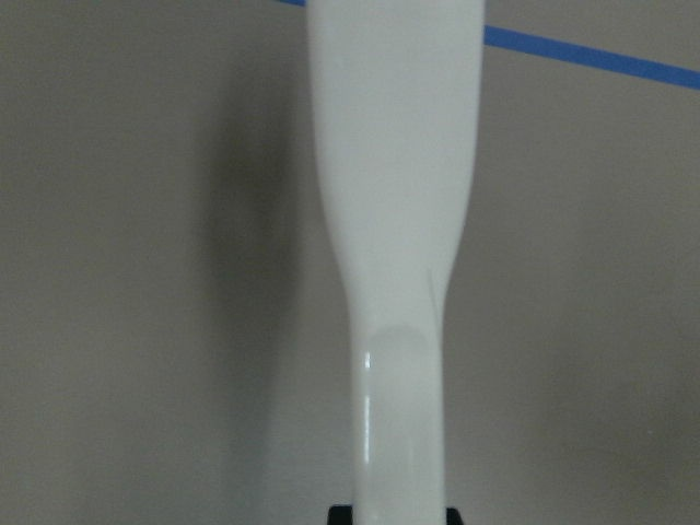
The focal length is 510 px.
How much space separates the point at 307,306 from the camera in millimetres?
285

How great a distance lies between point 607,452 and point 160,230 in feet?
0.98

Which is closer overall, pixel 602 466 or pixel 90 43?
pixel 90 43

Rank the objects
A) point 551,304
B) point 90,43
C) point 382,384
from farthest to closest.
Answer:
point 551,304, point 90,43, point 382,384

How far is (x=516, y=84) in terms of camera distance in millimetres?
290

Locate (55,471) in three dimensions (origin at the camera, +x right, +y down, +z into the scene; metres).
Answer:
(-0.164, 0.117, 0.278)

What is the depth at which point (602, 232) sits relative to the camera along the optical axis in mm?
311

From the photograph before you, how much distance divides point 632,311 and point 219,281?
0.818ft

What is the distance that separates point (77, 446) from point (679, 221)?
1.254ft

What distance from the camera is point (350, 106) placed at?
109 millimetres

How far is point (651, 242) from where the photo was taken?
0.31 meters

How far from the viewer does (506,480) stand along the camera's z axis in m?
0.31

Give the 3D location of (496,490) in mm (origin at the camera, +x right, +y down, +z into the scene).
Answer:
(89, 141, 310)

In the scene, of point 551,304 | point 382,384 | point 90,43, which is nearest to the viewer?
point 382,384

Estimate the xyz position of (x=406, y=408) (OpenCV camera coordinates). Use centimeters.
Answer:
(1.2, 3.3, 11.3)

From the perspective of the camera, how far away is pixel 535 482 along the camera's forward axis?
12.31 inches

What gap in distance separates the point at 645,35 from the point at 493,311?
0.19 metres

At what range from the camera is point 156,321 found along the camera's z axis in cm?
27.7

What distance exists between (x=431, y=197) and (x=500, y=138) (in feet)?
0.67

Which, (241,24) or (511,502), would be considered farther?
(511,502)

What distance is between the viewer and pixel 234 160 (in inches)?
10.89

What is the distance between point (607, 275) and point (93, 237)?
30.3 cm

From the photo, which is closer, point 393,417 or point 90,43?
point 393,417
